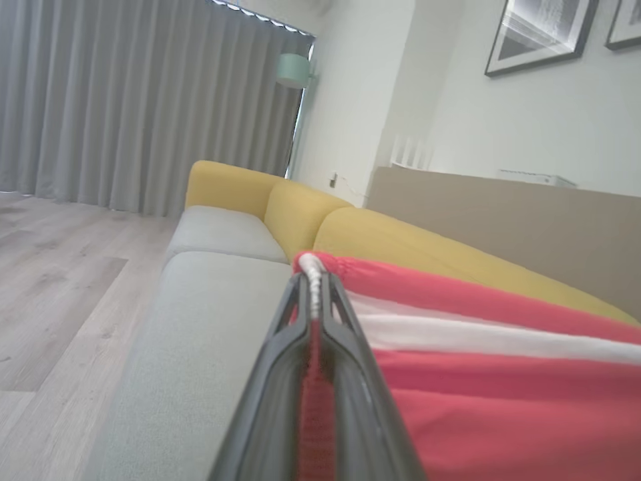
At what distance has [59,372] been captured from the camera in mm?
955

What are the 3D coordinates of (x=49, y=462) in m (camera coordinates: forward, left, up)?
(0.685, 0.630, -0.515)

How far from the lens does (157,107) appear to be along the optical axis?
3056 millimetres

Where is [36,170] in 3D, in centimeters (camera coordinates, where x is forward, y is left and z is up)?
(285.6, 259.0, 64.2)

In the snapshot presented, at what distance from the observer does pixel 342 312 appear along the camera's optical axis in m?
0.090

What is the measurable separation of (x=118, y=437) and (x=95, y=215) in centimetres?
286.2

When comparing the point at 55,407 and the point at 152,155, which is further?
the point at 152,155

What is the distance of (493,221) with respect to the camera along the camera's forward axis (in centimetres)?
100.2

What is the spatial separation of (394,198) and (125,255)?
5.545 ft

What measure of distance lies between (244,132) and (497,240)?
9.611ft

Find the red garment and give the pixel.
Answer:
(519, 401)

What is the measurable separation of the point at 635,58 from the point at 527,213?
1.900ft

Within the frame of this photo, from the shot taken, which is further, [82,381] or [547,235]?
[82,381]

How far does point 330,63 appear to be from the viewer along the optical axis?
2748 millimetres

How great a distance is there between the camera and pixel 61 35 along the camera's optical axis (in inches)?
105.95

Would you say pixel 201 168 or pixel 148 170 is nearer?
pixel 201 168

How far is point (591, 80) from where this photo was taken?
1.050m

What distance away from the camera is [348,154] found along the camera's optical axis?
6.908 feet
